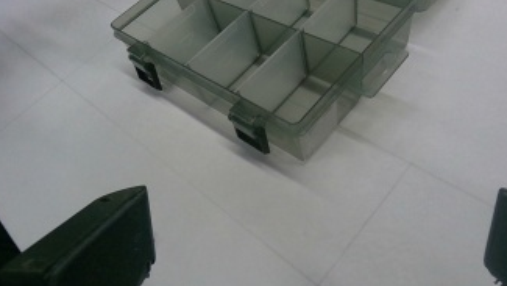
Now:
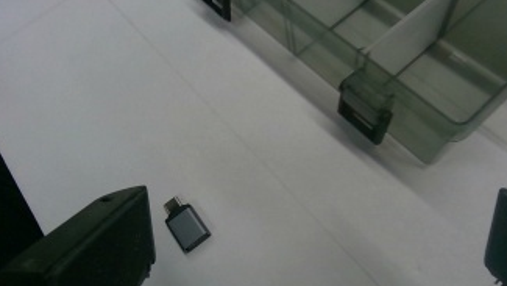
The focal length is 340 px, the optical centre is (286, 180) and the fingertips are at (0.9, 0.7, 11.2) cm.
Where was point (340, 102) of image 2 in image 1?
[235, 129]
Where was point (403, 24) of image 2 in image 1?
[263, 67]
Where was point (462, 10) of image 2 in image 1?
[318, 53]
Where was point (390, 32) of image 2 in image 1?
[254, 74]
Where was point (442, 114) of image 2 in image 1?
[283, 120]
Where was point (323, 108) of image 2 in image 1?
[231, 137]
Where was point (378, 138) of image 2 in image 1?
[264, 148]
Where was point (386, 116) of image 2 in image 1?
[259, 131]
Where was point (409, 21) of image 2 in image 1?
[268, 64]
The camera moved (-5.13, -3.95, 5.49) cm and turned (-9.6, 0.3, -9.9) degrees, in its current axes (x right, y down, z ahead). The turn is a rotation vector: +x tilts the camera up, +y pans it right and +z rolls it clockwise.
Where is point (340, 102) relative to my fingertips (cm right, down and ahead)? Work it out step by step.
Match in image 1: (235, 129)
Lens distortion: small
Corrected for the turn = (235, 129) rotated by (9.6, -0.3, 9.9) degrees = (246, 60)
Parallax in x = 246 - 340 = -94 px
Pixels from centre = 246 - 286 = -40 px
Depth = (focal length * move right - pixels from centre * move ahead) / parallax = (340 * (-5.13) - (-40) * 5.49) / (-94) = (-1744.2 - (-219.6)) / (-94) = -1524.6 / (-94) = 16.2 cm
Right of the camera = (x - centre x) * depth / focal length = (340 - 286) * 16.2 / 340 = 2.6 cm
Down from the camera = (y - centre y) * depth / focal length = (102 - 180) * 16.2 / 340 = -3.7 cm
Offset = (right, down, depth) - fingertips = (2.6, -3.7, 16.2) - (0.9, 0.7, 11.2) = (1.7, -4.4, 5.0) cm
Between the fingers? no
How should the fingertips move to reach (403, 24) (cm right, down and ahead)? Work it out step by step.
Match in image 1: (263, 67)
Lens distortion: small
Corrected for the turn = (263, 67) rotated by (9.6, -0.3, 9.9) degrees = (286, -3)
Parallax in x = 286 - 403 = -117 px
Pixels from centre = 286 - 286 = 0 px
Depth = (focal length * move right - pixels from centre * move ahead) / parallax = (340 * (-5.13) - 0 * 5.49) / (-117) = (-1744.2 - 0) / (-117) = -1744.2 / (-117) = 14.9 cm
Right of the camera = (x - centre x) * depth / focal length = (403 - 286) * 14.9 / 340 = 5.1 cm
Down from the camera = (y - centre y) * depth / focal length = (24 - 180) * 14.9 / 340 = -6.8 cm
Offset = (right, down, depth) - fingertips = (5.1, -6.8, 14.9) - (0.9, 0.7, 11.2) = (4.2, -7.5, 3.7) cm
Between the fingers? no
